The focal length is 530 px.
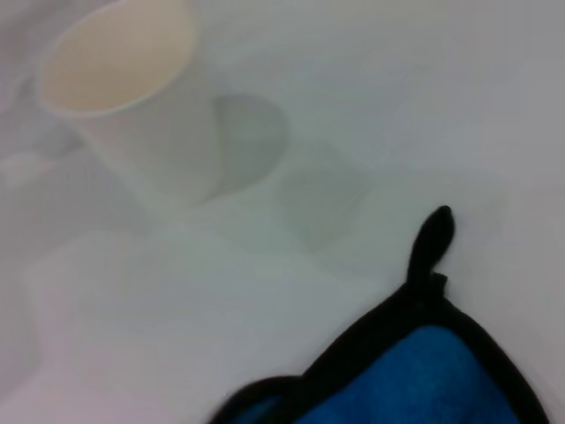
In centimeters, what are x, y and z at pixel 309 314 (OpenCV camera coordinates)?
(0.9, 4.3, 23.0)

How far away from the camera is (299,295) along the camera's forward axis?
23.5 cm

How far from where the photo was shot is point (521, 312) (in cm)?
21.2

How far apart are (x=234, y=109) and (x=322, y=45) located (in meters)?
0.068

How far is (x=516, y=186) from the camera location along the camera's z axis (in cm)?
24.4

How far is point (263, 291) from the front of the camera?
240mm

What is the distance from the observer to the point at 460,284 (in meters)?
0.223

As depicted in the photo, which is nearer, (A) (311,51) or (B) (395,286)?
(B) (395,286)

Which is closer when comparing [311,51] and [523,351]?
[523,351]

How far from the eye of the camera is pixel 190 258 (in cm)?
25.8

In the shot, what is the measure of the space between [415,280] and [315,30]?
18.3 centimetres

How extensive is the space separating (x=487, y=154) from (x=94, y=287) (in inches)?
7.85

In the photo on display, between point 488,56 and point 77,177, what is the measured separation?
0.237m

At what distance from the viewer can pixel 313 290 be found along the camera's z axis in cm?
23.6

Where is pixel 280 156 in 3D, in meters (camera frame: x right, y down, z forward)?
(-0.004, -0.030, 0.282)

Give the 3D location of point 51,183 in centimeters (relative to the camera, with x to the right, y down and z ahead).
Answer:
(-13.4, -1.7, 30.6)

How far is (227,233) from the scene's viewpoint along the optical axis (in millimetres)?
262

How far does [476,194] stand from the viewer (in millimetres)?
246

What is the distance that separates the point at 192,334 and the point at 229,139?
0.370ft

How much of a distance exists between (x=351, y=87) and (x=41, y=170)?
185mm
